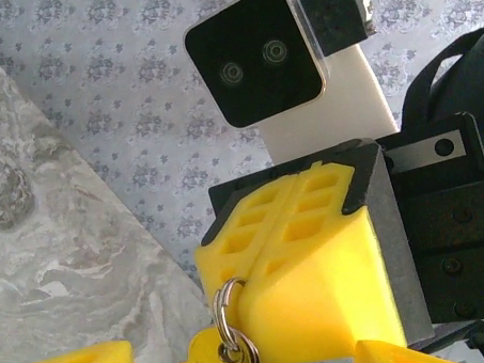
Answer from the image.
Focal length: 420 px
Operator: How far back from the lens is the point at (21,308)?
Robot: ~40.5 cm
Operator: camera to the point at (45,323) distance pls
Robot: ~41.6 cm
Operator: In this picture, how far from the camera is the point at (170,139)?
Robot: ~69.1 cm
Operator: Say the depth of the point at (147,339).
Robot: ~51.7 cm
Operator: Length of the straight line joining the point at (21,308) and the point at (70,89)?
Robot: ~40.7 cm
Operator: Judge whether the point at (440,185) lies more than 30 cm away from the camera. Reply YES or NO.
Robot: NO
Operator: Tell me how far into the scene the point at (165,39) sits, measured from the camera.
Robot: ~65.0 cm
